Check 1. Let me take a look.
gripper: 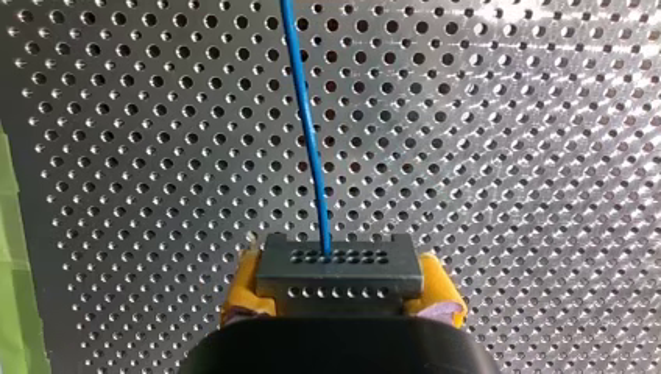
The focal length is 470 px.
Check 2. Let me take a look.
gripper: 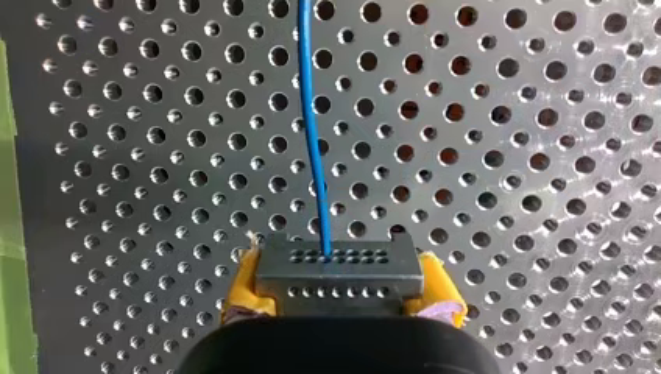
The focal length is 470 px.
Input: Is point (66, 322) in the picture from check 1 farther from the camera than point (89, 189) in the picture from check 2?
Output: Yes
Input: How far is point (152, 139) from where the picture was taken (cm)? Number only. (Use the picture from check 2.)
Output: 23.1
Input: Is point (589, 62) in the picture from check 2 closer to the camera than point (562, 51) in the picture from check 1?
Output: Yes
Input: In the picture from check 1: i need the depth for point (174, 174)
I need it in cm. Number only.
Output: 35.3
